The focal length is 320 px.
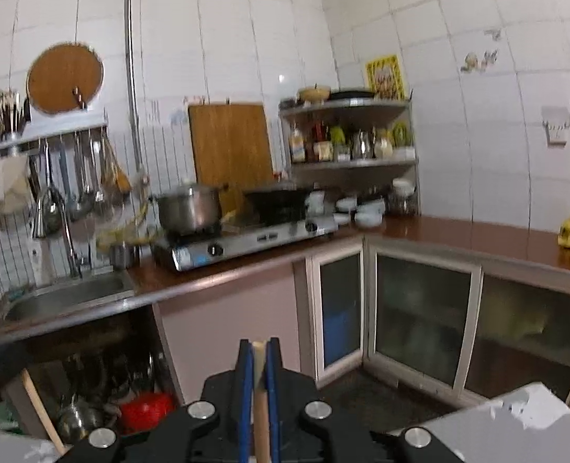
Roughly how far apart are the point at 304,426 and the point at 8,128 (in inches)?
58.92

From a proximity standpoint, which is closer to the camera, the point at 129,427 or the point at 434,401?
the point at 129,427

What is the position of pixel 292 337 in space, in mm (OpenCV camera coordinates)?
(37, 444, 1309)

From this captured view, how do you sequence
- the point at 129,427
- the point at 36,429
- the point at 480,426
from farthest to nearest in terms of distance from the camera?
1. the point at 129,427
2. the point at 36,429
3. the point at 480,426

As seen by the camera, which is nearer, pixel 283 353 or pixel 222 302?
pixel 222 302

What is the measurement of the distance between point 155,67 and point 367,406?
1882 millimetres

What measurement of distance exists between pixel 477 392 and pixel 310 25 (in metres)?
2.29

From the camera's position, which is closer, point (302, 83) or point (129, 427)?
point (129, 427)

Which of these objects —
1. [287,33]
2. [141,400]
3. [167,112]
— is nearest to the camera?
[141,400]

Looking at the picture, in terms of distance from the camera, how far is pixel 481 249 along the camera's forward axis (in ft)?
3.26

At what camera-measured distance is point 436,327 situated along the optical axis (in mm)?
1174

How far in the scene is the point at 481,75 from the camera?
49.38 inches

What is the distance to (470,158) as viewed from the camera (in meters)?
1.44

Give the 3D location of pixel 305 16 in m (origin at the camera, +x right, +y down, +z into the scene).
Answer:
(0.171, -1.474, 1.852)

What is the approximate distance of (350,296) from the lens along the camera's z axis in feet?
4.60

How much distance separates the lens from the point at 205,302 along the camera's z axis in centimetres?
103.4

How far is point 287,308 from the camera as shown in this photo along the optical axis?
126.6cm

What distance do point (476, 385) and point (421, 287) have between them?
48.0 cm

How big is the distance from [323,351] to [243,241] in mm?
624

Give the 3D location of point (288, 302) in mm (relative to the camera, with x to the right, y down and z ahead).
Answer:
(16, 282, 1271)

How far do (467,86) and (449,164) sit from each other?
1.438 ft

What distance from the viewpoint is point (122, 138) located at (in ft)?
4.26

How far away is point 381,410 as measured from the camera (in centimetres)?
123.0
